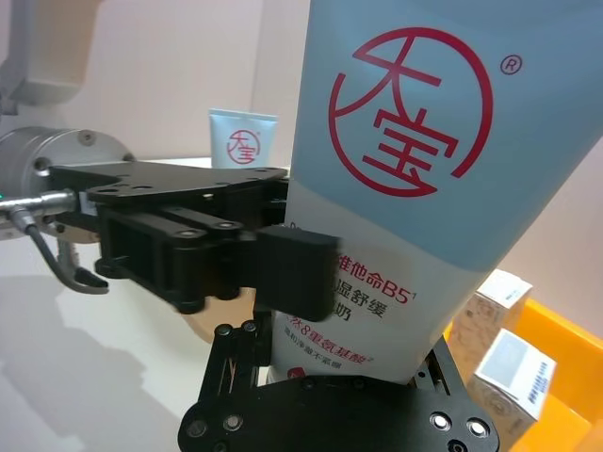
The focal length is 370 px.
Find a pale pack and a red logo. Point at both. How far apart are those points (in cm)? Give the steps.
Pale pack: at (448, 115), depth ≈ 7.4 cm
Red logo: at (394, 169), depth ≈ 8.3 cm
Gap in the image plane ≈ 1.3 cm
Depth gap = 8.3 − 7.4 = 0.9 cm
Straight-line distance = √(gap in the image plane² + depth gap²) = √(1.3² + 0.9²) = 1.6 cm
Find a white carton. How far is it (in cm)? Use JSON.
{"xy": [510, 383], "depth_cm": 20.2}
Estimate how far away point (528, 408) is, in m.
0.192
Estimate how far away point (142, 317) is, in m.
0.349
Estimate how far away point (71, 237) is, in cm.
17.3
